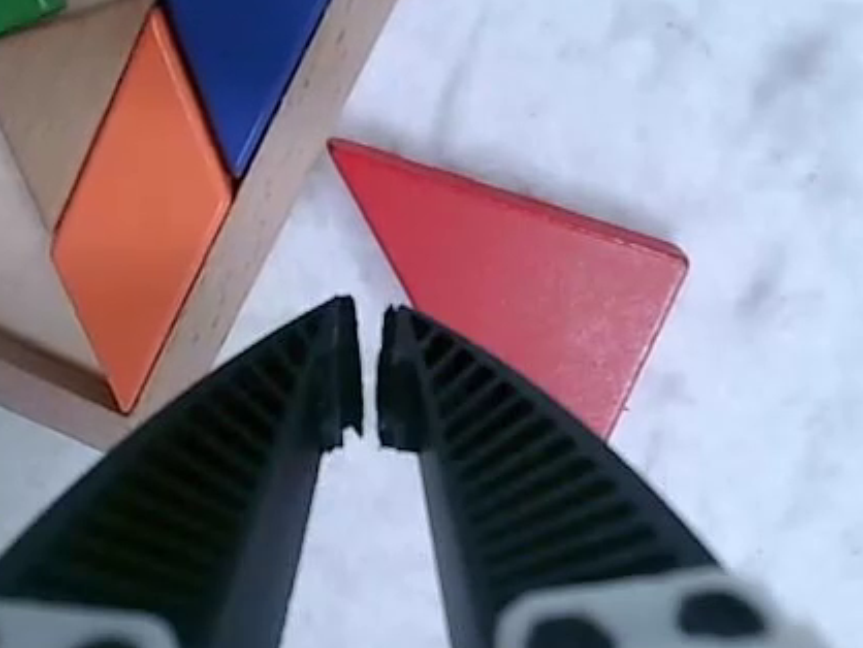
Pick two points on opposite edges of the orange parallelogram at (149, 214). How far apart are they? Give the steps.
Physical size ≈ 2.6 cm
Endpoints: (75, 182), (211, 242)
Size in pixels = √((211 - 75)² + (242 - 182)²) = 149 px
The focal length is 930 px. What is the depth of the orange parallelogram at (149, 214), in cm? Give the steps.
Distance from the camera = focal length × physical size / size in pixels = 930 × 2.6 / 149 = 16.2 cm
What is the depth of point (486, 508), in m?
0.094
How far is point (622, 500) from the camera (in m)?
0.095
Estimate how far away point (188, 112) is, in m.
0.159
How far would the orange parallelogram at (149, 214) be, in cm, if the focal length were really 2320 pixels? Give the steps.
Distance from the camera = focal length × physical size / size in pixels = 2320 × 2.6 / 149 = 40.5 cm
